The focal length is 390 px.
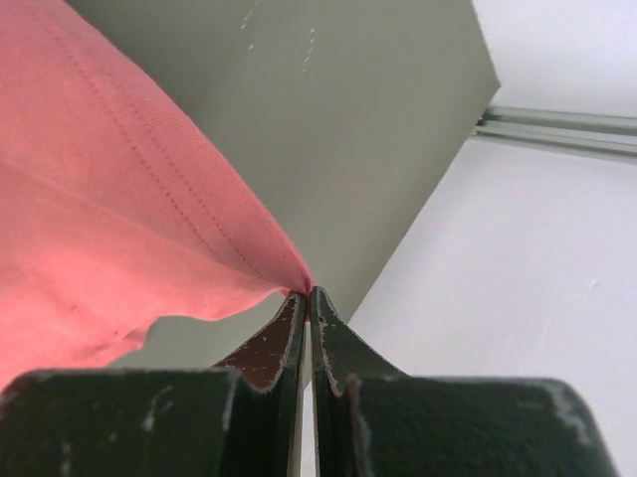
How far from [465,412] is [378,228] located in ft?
1.135

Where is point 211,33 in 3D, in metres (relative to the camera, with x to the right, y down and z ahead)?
(-0.062, -0.121, 0.224)

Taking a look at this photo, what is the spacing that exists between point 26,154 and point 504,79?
1.422ft

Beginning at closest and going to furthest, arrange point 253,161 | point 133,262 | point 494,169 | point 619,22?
1. point 133,262
2. point 253,161
3. point 619,22
4. point 494,169

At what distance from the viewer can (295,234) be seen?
0.312 meters

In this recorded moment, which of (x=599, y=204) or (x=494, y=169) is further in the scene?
(x=494, y=169)

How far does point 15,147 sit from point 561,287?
0.409m

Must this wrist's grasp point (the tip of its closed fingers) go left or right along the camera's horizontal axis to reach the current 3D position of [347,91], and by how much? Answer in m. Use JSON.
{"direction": "right", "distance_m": 0.026}

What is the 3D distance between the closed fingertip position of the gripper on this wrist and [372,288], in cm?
29.2

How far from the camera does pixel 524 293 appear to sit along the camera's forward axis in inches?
14.46

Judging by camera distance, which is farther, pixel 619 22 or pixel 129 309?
pixel 619 22

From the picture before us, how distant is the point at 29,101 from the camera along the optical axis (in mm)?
161

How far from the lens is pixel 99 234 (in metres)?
0.202

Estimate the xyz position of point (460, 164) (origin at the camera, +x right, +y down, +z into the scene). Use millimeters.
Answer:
(175, -96, 479)

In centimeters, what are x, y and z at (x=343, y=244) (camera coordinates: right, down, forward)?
(2.3, 0.3, 35.1)

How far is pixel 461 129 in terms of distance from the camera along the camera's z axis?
0.404 meters

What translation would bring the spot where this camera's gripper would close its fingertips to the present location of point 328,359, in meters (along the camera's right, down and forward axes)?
(0.006, 0.004, -0.069)

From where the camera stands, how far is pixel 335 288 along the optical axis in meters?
0.364

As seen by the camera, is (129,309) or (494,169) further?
(494,169)

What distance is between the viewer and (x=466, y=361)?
0.366 metres

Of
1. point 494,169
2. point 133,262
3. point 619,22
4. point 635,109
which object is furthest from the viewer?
point 494,169

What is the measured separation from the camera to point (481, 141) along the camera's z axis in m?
0.475

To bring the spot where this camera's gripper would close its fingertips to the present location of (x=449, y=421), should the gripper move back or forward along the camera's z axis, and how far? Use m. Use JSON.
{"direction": "back", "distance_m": 0.118}

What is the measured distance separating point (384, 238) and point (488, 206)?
0.454 ft

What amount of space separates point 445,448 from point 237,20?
0.256 m

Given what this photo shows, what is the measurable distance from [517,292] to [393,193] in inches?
6.00

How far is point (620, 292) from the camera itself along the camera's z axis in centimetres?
32.5
